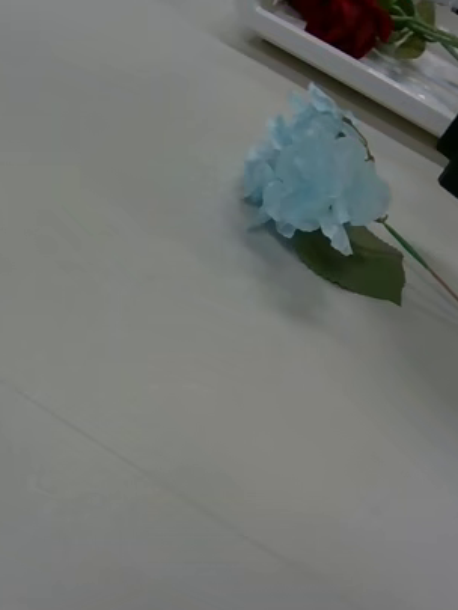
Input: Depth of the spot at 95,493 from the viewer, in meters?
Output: 0.270 meters
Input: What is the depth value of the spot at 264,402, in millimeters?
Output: 335 millimeters
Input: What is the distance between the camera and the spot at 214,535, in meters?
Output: 0.277 meters
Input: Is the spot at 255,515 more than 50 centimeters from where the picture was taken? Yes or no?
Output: no
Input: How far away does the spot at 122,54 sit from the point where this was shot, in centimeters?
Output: 52.3 centimeters
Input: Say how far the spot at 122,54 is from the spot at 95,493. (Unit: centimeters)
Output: 40.2 centimeters
